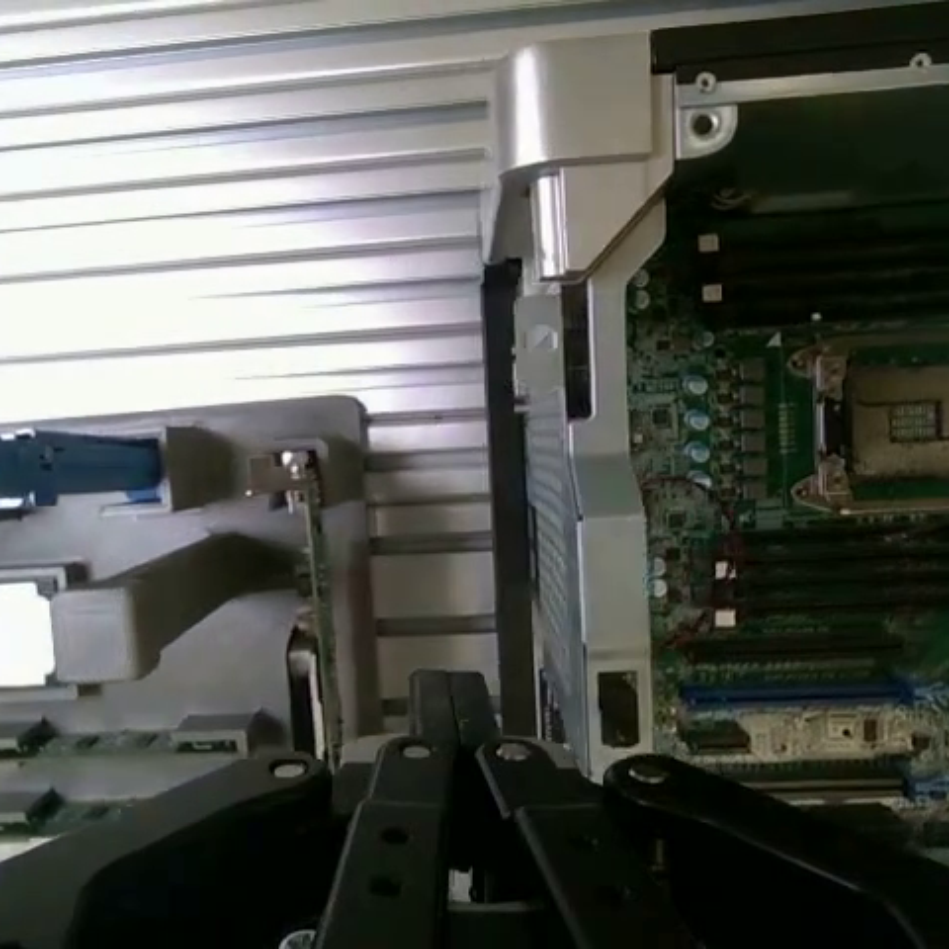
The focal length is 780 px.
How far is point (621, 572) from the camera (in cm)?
19.5
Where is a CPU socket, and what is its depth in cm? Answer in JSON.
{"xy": [914, 426], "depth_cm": 32.7}
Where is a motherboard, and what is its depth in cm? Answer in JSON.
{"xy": [827, 360], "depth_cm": 32.6}
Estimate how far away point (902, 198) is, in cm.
31.9
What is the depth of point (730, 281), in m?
0.326
